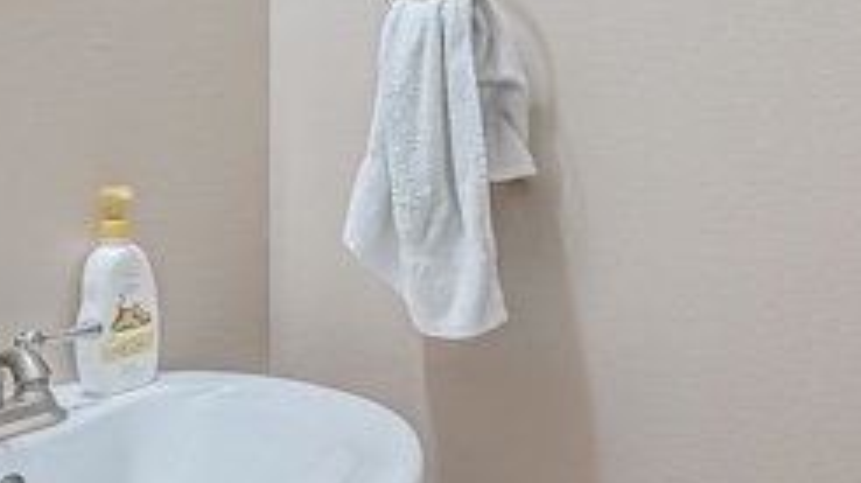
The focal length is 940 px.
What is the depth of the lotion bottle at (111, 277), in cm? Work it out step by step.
Edge pixels: (116, 185), (116, 394)
Actual size: about 22.2 cm
Apparent size = 394 - 185 = 209 px
Distance from the camera = focal length * actual size / apparent size = 940 * 22.2 / 209 = 99.8 cm
